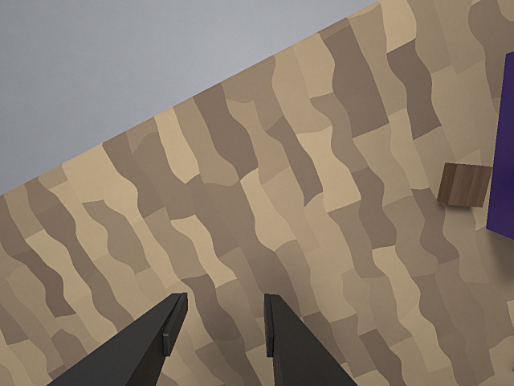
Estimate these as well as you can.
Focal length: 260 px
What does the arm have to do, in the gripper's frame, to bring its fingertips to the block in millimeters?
Approximately 161mm right, 39mm up and 79mm forward.
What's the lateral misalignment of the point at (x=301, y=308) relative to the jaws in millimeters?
Just about 52mm right.
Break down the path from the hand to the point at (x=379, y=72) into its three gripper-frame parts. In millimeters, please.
The move is 100mm right, 115mm up and 91mm forward.
